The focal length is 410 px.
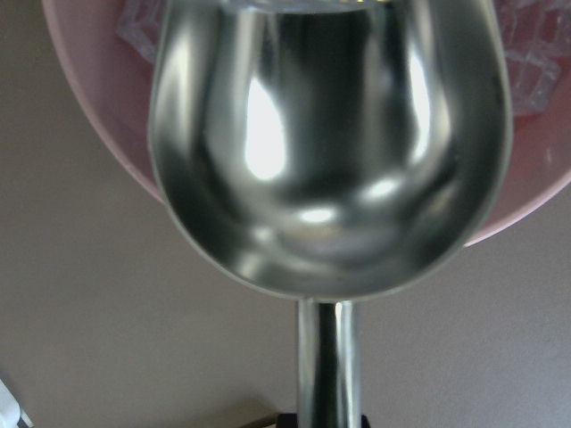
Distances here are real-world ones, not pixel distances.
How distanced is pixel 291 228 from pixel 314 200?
0.011 meters

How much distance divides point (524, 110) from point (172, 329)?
230mm

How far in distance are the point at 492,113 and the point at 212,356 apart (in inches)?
8.68

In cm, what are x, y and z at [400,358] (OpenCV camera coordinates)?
(7.2, 9.3, 26.3)

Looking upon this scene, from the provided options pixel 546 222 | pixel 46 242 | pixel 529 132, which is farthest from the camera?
pixel 46 242

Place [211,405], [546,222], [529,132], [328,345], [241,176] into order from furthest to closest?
[211,405] → [546,222] → [529,132] → [241,176] → [328,345]

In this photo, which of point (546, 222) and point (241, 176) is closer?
point (241, 176)

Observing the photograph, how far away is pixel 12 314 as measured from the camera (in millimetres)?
273

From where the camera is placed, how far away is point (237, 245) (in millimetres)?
117

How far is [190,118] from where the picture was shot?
125mm

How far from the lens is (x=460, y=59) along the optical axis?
0.418 feet

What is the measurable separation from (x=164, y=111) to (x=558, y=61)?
0.140 meters

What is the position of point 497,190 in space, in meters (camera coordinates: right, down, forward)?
(0.067, -0.007, 0.131)

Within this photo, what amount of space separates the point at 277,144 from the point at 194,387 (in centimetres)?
21.7

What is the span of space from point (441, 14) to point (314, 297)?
3.78 inches

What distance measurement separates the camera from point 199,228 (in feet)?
0.382

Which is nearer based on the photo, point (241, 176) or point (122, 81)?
point (241, 176)

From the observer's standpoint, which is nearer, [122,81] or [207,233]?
[207,233]

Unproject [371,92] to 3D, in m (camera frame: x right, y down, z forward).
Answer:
(0.025, -0.036, 0.124)

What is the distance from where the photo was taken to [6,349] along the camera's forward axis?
279 millimetres

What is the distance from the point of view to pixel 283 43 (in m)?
0.126

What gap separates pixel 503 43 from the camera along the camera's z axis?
0.161 m

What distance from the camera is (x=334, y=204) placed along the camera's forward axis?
0.119 metres
